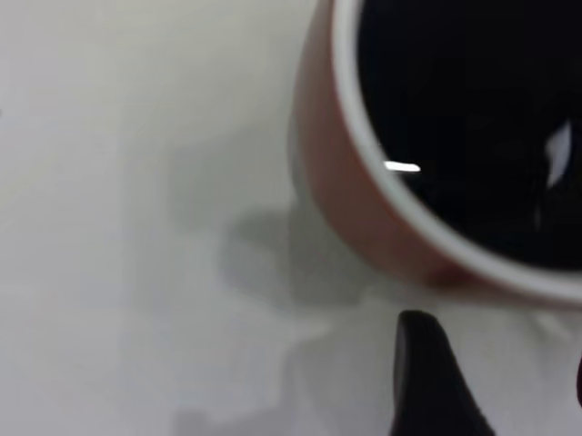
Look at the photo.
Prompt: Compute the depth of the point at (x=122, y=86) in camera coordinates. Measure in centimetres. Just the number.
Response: 18.5

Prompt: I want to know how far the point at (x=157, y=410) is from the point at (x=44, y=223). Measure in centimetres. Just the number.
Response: 7.3

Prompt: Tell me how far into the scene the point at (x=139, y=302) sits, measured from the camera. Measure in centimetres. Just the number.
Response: 18.5

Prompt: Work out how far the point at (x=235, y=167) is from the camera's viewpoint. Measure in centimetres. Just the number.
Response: 18.3

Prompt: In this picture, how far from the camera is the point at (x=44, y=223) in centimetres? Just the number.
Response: 18.8

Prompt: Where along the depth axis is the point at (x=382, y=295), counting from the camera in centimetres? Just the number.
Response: 18.1

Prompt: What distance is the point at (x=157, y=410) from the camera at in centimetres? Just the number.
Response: 18.5

